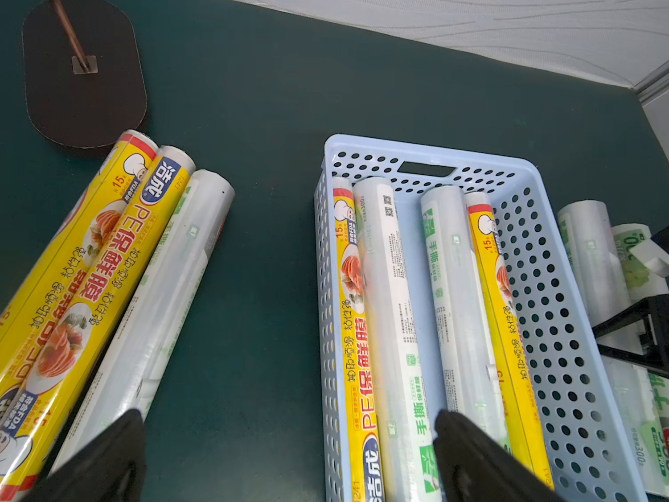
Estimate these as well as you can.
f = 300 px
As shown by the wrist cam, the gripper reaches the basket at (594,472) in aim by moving down.
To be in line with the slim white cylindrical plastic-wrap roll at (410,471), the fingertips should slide 9.6 centimeters to the right.
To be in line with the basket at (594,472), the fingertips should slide 27.3 centimeters to the right.
